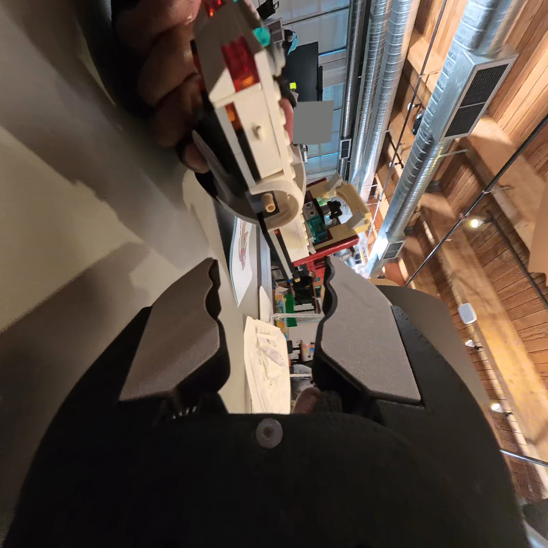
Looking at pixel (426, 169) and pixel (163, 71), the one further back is pixel (426, 169).
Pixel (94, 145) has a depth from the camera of 12.8 cm.
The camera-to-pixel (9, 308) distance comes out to 8.3 cm.
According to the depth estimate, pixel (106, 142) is 13.7 cm from the camera.
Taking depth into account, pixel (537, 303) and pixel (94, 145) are 390.7 cm apart.
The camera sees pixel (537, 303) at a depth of 255.6 cm.
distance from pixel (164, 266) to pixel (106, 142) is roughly 8.4 cm
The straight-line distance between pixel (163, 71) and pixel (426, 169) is 370.9 cm.
